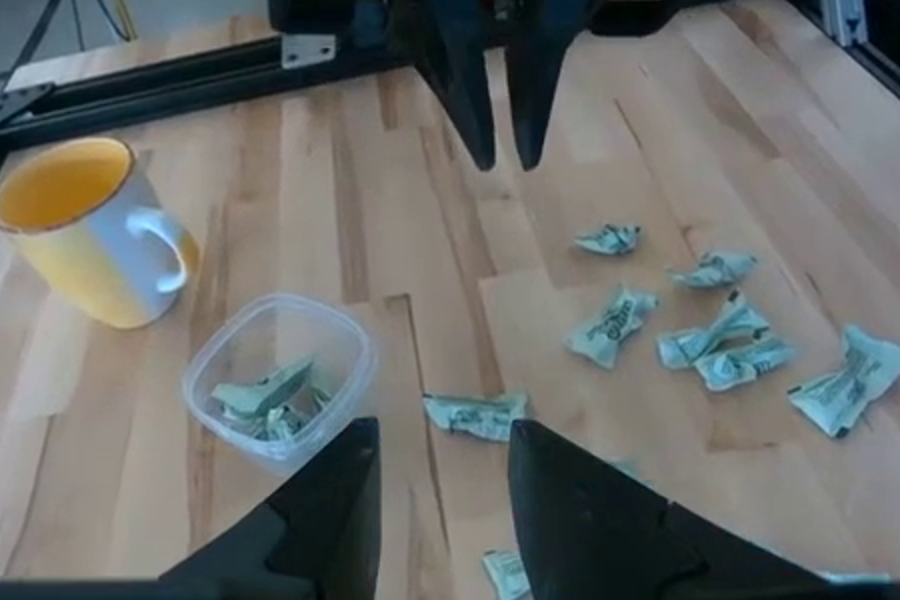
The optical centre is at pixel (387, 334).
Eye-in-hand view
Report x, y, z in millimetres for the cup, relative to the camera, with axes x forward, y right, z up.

(373, -159, 46)

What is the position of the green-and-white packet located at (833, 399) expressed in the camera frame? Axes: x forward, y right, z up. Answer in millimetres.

(310, 215, -31)

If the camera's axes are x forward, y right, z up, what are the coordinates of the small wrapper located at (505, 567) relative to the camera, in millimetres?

(288, 52, -104)

